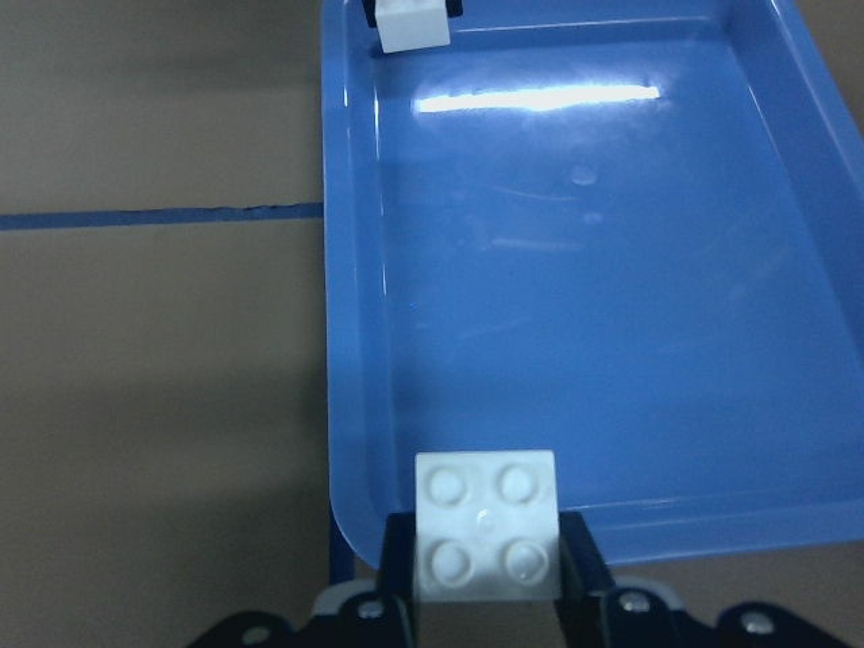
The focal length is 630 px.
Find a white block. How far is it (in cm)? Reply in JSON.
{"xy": [488, 505], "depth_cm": 13.5}
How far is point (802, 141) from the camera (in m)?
0.326
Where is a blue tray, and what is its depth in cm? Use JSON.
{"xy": [596, 201], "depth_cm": 32.6}
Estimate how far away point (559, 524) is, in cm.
15.0
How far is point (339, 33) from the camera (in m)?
0.339
